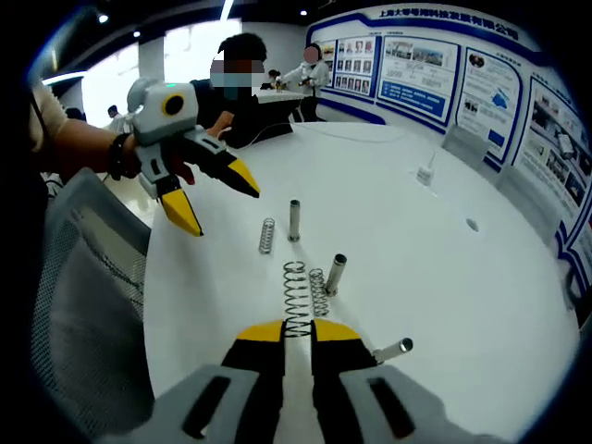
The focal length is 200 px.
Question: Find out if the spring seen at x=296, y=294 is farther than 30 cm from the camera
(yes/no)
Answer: No.

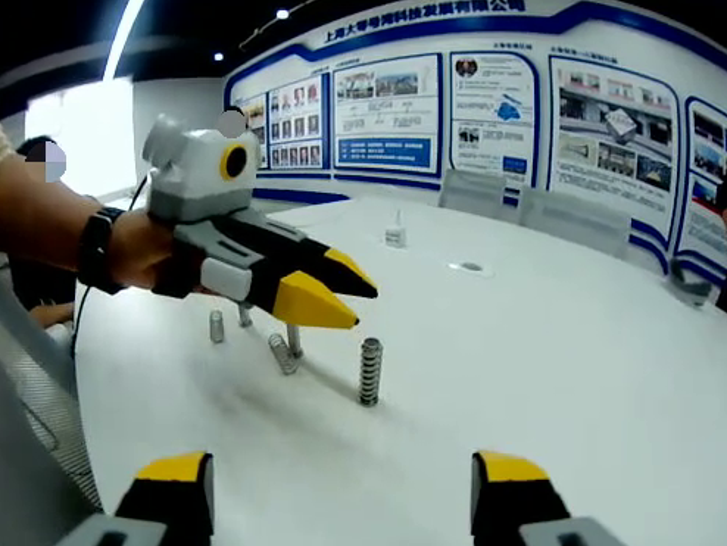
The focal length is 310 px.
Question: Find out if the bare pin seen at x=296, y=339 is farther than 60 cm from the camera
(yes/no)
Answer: No.

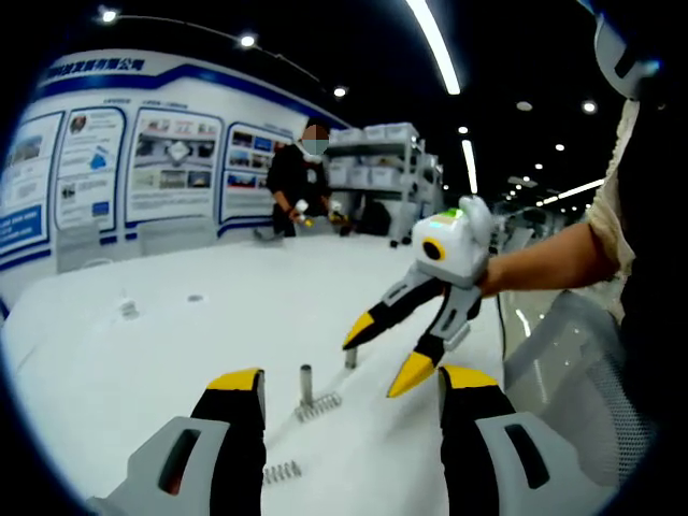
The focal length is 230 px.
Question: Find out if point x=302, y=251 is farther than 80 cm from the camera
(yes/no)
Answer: Yes.

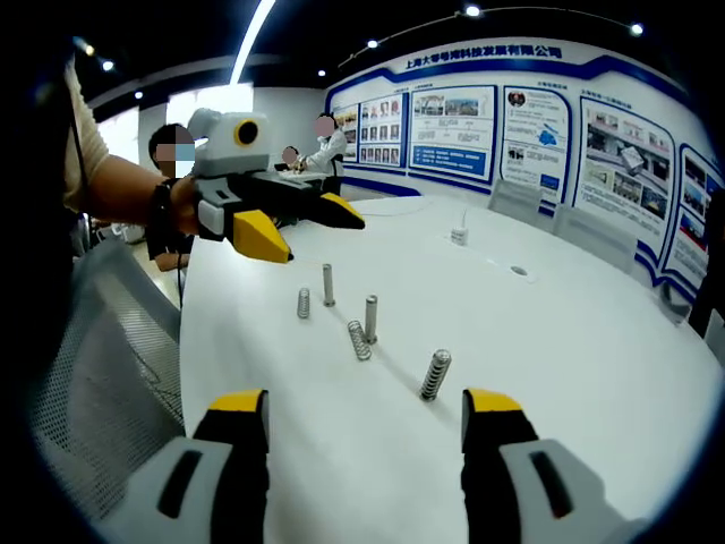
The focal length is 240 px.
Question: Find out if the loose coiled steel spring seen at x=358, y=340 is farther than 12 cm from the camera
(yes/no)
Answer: Yes.

